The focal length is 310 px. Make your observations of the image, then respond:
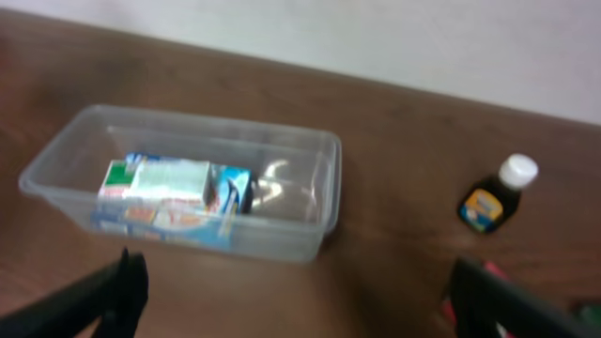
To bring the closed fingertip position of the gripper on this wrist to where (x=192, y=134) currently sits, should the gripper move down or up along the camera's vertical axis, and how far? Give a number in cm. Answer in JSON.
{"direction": "up", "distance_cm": 7.8}

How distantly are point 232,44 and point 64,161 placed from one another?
415mm

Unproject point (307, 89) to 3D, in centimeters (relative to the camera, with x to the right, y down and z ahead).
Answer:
(1.9, -14.8, 57.7)

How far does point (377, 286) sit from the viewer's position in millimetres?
335

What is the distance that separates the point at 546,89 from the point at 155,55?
741 mm

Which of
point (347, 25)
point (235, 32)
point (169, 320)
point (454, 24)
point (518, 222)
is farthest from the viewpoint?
point (235, 32)

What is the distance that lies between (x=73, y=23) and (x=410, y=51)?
770mm

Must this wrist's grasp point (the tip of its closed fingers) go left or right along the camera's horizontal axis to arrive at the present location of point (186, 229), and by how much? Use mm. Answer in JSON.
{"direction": "left", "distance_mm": 119}

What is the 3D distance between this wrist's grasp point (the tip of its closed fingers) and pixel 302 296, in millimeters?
252

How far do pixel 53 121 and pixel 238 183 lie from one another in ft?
1.16

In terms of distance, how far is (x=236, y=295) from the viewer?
0.32 metres

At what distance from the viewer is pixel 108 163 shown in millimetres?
388

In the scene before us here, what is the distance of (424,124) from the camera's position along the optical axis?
522 mm

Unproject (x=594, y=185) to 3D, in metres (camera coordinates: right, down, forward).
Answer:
(0.438, 0.026, 0.445)

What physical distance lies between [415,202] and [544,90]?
342 mm

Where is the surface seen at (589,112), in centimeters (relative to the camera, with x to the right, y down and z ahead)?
(51.0, -9.7, 52.9)

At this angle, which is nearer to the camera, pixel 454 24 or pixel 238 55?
pixel 454 24

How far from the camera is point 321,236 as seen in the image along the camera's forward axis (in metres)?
0.28

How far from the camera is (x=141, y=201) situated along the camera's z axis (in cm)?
30.0

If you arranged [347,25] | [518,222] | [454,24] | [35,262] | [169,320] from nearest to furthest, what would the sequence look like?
[169,320], [35,262], [518,222], [454,24], [347,25]

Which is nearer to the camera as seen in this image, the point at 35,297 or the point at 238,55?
the point at 35,297

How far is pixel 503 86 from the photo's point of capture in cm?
53.9

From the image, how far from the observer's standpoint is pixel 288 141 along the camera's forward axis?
367mm

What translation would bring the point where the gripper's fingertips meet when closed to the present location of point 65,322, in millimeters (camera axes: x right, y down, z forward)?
(-48, -3, -32)

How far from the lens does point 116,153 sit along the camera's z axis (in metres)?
0.40

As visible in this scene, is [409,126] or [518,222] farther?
[409,126]

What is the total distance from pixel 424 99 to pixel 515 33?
0.16 metres
